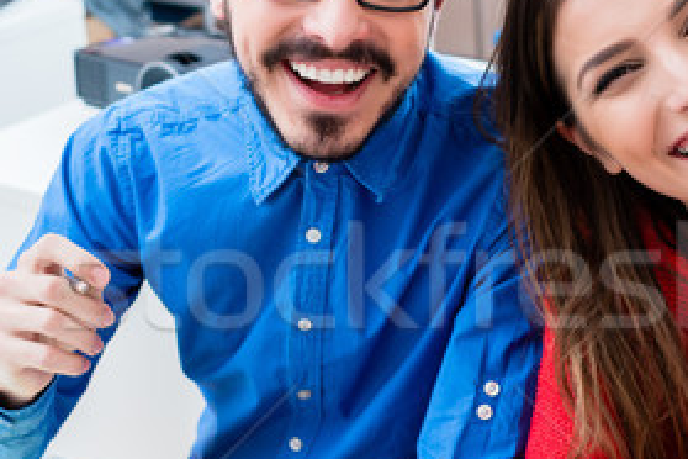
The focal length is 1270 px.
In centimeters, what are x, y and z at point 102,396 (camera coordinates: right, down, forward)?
(-35, 25, 188)

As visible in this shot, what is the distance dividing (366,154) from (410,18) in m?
0.14

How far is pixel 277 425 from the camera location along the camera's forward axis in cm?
128

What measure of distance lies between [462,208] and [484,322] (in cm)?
14

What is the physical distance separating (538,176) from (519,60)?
0.33 ft

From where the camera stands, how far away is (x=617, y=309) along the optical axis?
104 centimetres

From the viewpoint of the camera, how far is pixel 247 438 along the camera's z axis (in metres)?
1.31

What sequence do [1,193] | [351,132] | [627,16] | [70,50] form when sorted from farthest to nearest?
[70,50] > [1,193] > [351,132] > [627,16]

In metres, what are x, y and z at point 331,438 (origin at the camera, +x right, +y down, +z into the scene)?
(-0.01, 0.21, 1.26)

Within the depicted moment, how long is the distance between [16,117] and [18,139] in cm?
58

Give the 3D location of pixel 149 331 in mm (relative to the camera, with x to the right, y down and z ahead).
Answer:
(-270, 142, 1775)

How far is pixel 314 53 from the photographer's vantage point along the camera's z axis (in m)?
1.15

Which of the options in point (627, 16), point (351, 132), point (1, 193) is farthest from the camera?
point (1, 193)

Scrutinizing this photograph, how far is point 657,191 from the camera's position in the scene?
1.08 metres

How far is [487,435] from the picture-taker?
108 cm

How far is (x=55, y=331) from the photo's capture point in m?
1.02

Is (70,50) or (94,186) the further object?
(70,50)

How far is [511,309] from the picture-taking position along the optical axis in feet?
3.69

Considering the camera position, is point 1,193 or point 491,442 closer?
point 491,442

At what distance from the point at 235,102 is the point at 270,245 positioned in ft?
0.49

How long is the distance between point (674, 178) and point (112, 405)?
3.60 feet

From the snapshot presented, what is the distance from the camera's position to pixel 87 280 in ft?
3.26
